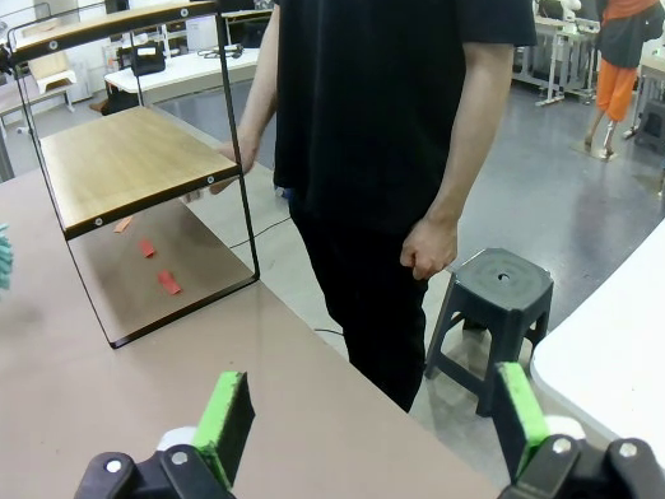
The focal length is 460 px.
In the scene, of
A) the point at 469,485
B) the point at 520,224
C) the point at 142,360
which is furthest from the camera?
the point at 520,224

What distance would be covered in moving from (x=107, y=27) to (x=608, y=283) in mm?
650

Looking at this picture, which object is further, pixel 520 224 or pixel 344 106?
pixel 520 224

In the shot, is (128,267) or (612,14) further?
(612,14)

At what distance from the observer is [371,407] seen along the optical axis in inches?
16.47

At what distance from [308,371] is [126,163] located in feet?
1.11

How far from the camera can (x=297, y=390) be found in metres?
0.44

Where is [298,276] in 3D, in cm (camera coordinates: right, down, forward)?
(-14.7, 12.0, 199.3)

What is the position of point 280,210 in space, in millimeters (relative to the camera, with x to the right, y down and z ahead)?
(-284, -213, 2507)

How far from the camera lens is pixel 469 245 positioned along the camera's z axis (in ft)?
7.15

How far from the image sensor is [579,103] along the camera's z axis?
4166 mm

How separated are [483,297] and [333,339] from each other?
62.5 centimetres

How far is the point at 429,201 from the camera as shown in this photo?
0.70 m

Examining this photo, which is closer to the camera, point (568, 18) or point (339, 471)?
point (339, 471)

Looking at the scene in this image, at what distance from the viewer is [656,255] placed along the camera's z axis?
581mm

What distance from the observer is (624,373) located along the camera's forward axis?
0.41 m

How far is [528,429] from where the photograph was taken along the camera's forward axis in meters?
0.10

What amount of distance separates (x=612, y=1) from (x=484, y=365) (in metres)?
2.79

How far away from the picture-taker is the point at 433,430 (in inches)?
50.99

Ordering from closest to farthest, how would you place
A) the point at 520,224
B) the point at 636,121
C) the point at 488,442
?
the point at 488,442 → the point at 520,224 → the point at 636,121

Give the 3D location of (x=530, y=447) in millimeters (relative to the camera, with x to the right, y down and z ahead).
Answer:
(46, 47, 94)

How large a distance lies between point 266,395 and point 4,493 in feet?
0.98

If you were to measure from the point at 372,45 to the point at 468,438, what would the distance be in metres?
1.15
